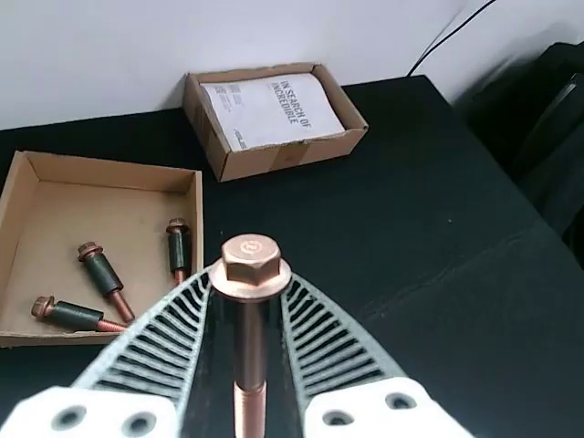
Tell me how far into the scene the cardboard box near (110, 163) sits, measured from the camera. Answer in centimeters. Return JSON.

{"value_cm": 41.4}

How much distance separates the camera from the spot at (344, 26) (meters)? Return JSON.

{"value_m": 0.530}

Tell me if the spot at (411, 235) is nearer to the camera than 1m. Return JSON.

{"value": true}

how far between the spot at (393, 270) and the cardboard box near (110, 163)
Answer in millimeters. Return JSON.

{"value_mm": 328}

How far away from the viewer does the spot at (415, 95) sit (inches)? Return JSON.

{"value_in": 27.3}

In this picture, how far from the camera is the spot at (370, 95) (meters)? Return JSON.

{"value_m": 0.654}

